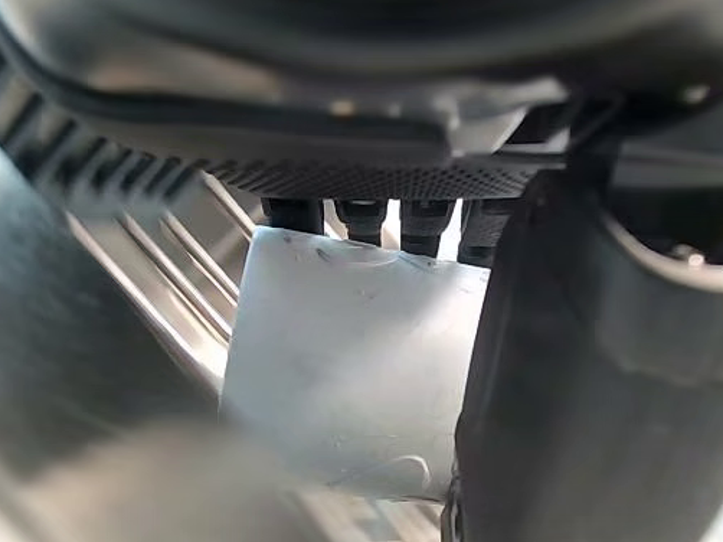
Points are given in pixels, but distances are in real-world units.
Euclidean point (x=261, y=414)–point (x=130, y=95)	2.8 inches
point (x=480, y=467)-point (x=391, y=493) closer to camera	Point (x=480, y=467)
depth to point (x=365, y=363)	4.1 inches
